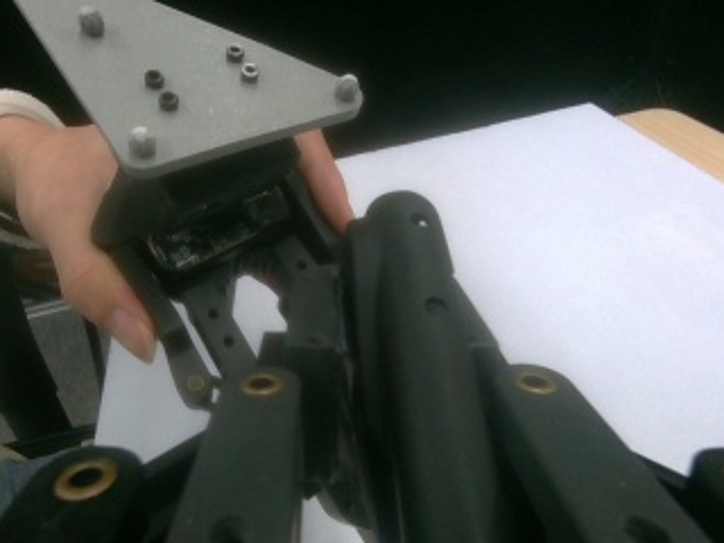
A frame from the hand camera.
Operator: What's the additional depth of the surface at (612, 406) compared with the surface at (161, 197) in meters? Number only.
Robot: 0.135
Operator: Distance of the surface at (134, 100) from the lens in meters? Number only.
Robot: 0.112
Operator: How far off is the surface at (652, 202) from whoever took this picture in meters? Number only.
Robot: 0.408
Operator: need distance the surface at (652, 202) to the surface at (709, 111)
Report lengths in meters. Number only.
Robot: 1.143
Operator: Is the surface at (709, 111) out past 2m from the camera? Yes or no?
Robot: No.
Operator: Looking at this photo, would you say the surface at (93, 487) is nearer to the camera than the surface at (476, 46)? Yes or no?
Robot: Yes.
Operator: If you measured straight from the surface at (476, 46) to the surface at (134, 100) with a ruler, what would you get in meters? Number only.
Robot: 1.221
